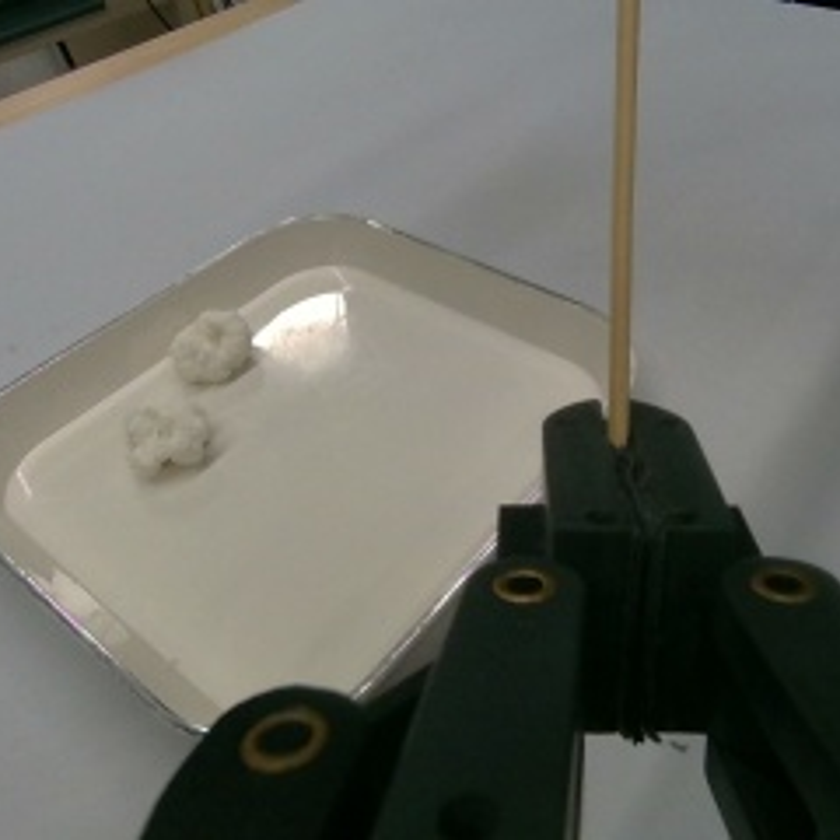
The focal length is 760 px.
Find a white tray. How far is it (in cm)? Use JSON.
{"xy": [257, 572], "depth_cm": 19.0}
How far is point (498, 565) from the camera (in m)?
0.076
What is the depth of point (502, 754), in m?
0.053
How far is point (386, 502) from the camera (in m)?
0.204
